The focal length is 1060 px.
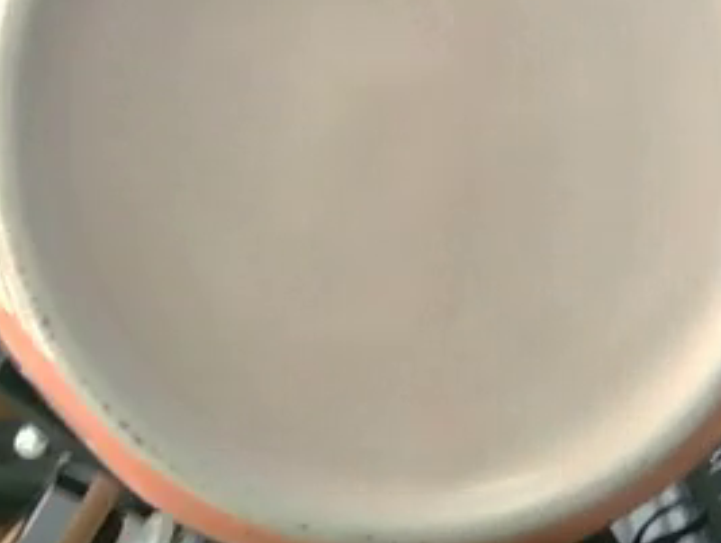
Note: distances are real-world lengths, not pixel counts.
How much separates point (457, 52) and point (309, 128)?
0.013 m

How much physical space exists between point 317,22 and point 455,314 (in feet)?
0.085

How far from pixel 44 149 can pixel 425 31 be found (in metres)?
0.031

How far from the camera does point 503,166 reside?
0.287 feet

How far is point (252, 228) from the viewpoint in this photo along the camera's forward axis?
87 millimetres

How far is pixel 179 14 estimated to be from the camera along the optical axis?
0.086 metres

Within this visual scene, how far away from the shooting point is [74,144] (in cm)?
8.6

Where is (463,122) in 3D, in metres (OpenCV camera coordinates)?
(0.008, -0.012, 0.087)

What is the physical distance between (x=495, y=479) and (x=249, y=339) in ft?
0.080

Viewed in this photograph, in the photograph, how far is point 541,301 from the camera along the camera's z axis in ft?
0.290

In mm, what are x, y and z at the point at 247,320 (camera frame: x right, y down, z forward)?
(-9, 4, 88)

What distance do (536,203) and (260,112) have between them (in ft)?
0.077

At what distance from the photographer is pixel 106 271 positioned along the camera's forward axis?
0.285 ft

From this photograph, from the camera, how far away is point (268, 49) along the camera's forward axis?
0.285 ft

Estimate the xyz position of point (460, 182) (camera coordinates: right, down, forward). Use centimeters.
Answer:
(0.8, -0.7, 8.8)

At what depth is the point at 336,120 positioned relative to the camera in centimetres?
8.7

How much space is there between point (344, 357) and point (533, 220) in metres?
0.019

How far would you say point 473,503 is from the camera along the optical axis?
3.53 inches
